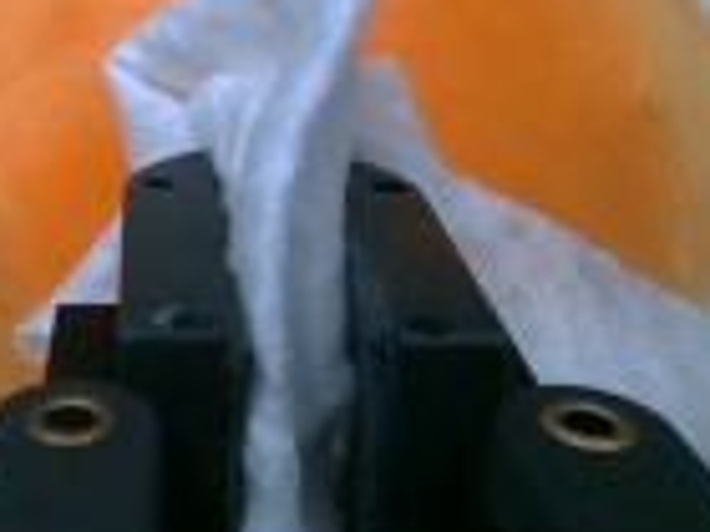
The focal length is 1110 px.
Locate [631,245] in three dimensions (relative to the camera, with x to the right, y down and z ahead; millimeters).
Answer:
(28, -2, 121)

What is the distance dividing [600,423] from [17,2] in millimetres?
87

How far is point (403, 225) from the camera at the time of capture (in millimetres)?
90

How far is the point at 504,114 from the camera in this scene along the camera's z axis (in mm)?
109

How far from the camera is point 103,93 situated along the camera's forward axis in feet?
0.36

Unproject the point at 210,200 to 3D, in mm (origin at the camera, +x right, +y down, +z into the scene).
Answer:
(-12, -6, 92)

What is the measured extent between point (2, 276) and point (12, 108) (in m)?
0.02

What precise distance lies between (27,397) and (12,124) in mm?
50

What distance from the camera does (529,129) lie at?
4.33 inches

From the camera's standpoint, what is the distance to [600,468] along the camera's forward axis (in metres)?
0.07

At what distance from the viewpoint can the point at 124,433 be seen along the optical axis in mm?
66

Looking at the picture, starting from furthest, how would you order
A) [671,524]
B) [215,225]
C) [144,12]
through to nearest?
1. [144,12]
2. [215,225]
3. [671,524]

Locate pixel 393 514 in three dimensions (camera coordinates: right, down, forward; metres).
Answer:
(0.002, 0.016, 0.078)

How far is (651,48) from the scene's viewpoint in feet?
0.41

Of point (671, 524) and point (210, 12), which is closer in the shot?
point (671, 524)

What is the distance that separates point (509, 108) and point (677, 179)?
0.02 metres

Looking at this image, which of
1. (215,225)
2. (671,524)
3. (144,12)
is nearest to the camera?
(671,524)

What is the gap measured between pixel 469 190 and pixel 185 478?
4.0 cm

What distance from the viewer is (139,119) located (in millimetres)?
104

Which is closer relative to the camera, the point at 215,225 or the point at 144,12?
the point at 215,225

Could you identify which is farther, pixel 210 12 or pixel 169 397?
pixel 210 12

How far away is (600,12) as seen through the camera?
11.7 centimetres
